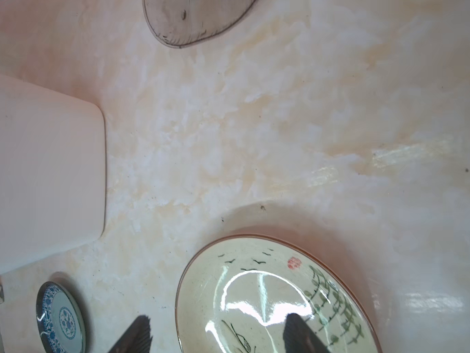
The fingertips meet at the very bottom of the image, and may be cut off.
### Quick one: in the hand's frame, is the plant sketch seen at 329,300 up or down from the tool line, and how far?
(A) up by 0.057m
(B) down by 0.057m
(B) down by 0.057m

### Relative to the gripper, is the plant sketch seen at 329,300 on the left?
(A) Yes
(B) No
(B) No

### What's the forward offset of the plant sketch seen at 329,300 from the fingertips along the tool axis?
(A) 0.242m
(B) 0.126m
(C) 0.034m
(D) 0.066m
(D) 0.066m

